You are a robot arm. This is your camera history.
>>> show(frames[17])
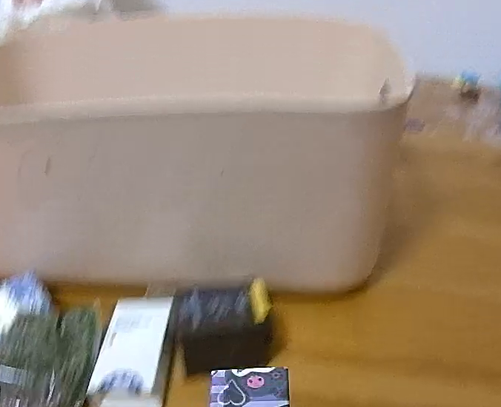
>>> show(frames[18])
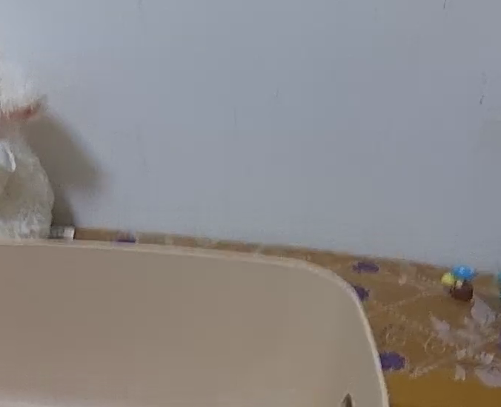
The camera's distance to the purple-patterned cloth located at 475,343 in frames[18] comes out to 425 mm.
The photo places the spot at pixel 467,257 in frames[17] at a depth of 341 mm.
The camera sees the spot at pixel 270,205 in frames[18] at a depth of 571 mm.
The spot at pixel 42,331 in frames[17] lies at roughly 247 mm from the camera.
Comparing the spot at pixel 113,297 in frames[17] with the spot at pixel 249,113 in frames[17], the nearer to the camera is the spot at pixel 249,113 in frames[17].
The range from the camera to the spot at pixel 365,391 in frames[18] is 206 mm.
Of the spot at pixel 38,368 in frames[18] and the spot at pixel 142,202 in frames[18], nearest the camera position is the spot at pixel 38,368 in frames[18].
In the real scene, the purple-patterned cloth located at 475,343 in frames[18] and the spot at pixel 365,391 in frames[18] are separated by 264 mm, point to point.
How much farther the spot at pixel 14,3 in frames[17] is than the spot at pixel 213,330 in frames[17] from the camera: 343 mm.
